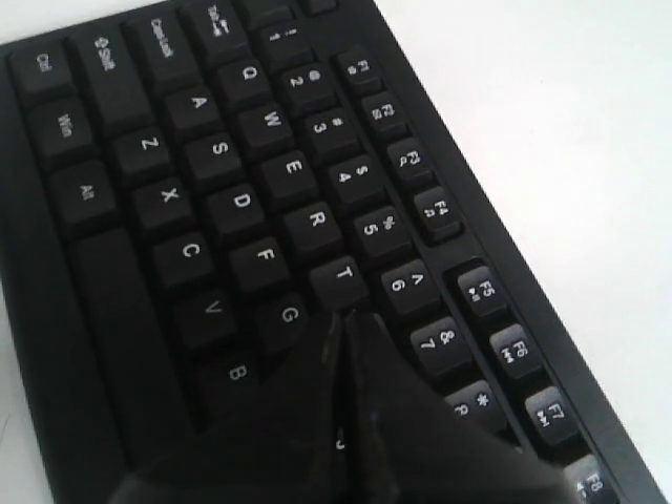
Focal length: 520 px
Length of the straight line joining the surface at (142, 420) and the surface at (72, 314)? Answer: It's about 3.6cm.
Find the distance between the surface at (142, 420) and the camera. Answer: Roughly 13.4cm from the viewpoint.
Depth of the surface at (404, 133) from the viewer? Answer: The camera is 17.1cm from the surface at (404, 133).
Camera-to-surface at (195, 43) range? Answer: About 17.5cm from the camera.
From this vantage point, how far off is the surface at (544, 66)? Answer: 21.4cm, roughly.
